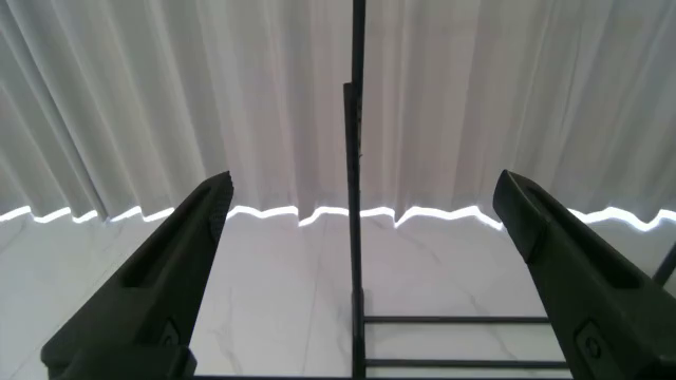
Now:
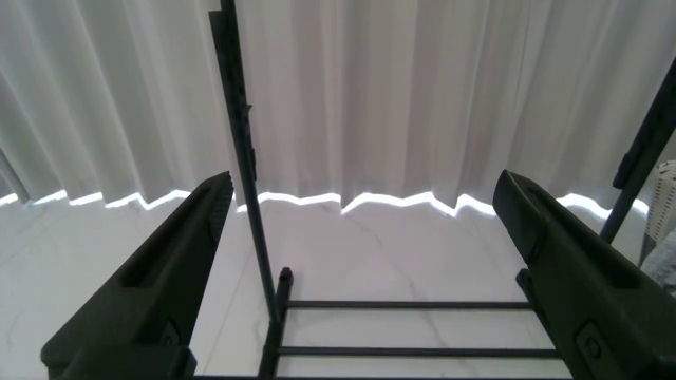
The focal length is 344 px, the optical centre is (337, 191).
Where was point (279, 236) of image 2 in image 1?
[341, 252]
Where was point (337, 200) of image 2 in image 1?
[389, 213]
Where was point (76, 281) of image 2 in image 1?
hidden
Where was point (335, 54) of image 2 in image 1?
[396, 84]
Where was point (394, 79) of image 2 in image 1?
[450, 106]
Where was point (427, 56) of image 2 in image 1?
[482, 85]
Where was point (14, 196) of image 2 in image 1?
[94, 213]
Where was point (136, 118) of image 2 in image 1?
[206, 143]
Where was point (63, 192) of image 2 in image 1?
[138, 208]
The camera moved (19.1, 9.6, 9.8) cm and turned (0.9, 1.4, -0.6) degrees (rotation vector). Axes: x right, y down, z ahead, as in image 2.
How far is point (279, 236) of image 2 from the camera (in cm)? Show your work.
Same point in image 1: (341, 252)
Lens distortion: small
Corrected for the turn = (341, 252) rotated by (-0.9, -1.4, 0.6) degrees = (332, 258)
Parallax in x = 332 - 279 = 53 px
Pixels from centre = 332 - 337 = -5 px
Depth = (focal length · move right - pixels from centre · move ahead) / parallax = (344 · 19.1 - (-5) · 9.8) / 53 = (6570.4 - (-49)) / 53 = 6619.4 / 53 = 124.9 cm
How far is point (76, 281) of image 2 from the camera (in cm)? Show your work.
Same point in image 1: hidden, so can't triangulate
Depth ≈ 105.8 cm
